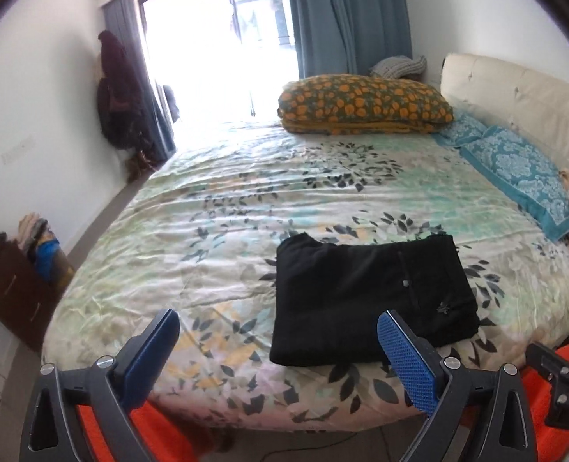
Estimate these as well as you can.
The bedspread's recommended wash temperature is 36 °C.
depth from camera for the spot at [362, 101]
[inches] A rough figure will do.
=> 39 inches.
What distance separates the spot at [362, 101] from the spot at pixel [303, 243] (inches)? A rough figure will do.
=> 36 inches.
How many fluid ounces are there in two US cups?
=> 16 fluid ounces
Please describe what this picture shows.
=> A dark garment lies on a bed with a floral bedspread and patterned pillows, with blue and black gripper parts in the foreground and a bright window behind.
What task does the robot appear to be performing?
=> Folding a garment
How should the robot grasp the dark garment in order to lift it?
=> It should pinch a single edge or corner of the fabric firmly and lift slowly to avoid dragging the bedspread.
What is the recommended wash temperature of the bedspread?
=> 36 °C
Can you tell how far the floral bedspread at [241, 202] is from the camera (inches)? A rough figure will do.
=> 27 inches.
